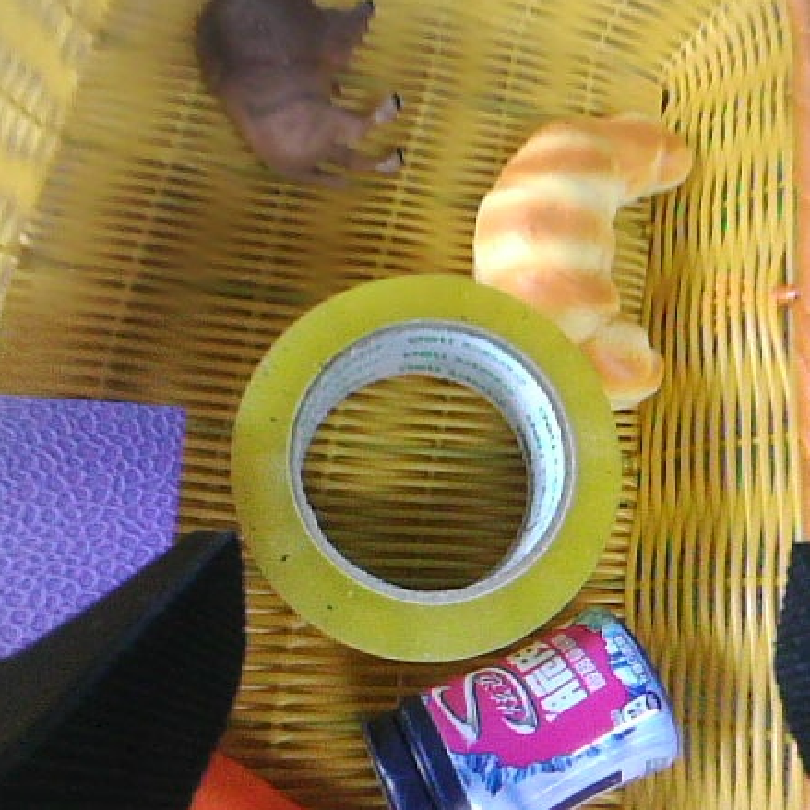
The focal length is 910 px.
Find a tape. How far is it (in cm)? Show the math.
Pixel: (445, 327)
Endpoints: (233, 467), (619, 467)
Apparent size = 619 - 233 = 386 px
Actual size ~ 11.0 cm
Depth = focal length * actual size / apparent size = 910 * 11.0 / 386 = 25.9 cm
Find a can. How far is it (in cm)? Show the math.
Pixel: (491, 753)
Endpoints: (389, 807), (656, 675)
Apparent size = sqrt((656 - 389)**2 + (807 - 675)**2) = 298 px
Actual size ~ 7.9 cm
Depth = focal length * actual size / apparent size = 910 * 7.9 / 298 = 24.1 cm
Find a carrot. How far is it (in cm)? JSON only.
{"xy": [237, 809], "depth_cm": 24.0}
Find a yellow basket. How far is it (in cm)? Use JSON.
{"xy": [122, 255], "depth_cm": 30.2}
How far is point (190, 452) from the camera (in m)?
0.294
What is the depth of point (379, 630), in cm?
24.3
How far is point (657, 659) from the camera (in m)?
0.295
